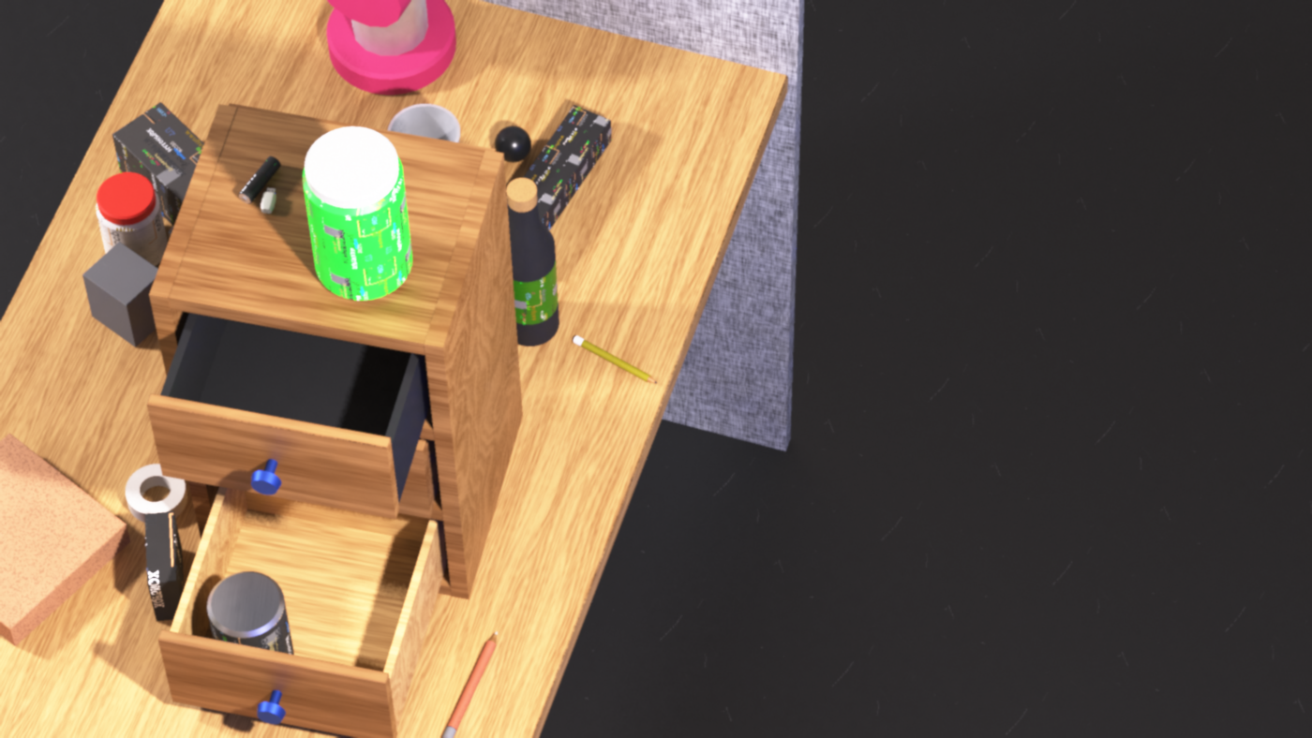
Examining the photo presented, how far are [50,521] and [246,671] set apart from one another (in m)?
0.317

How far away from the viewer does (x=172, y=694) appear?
368.5 centimetres

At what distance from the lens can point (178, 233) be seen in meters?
3.491

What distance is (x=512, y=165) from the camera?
4.087 metres

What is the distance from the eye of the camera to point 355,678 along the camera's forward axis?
3.574 m

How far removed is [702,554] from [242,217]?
1.314 meters

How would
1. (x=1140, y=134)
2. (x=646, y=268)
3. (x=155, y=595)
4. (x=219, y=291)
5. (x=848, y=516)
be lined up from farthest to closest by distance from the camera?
(x=1140, y=134), (x=848, y=516), (x=646, y=268), (x=155, y=595), (x=219, y=291)

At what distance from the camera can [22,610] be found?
147.27 inches

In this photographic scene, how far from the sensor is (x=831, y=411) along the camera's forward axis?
15.751 feet

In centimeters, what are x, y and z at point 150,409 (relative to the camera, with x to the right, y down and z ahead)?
(-45.4, 3.7, 341.7)

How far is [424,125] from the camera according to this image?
4028 millimetres

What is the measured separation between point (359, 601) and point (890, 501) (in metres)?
1.132

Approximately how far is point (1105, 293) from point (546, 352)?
46.39 inches

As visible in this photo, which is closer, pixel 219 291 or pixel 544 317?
pixel 219 291

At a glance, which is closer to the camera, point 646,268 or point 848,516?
point 646,268

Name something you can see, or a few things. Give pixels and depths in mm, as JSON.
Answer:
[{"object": "pen", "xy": [470, 687], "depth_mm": 3713}]

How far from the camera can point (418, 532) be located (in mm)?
3783

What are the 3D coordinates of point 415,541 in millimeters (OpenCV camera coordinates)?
(-240, 173, 3796)
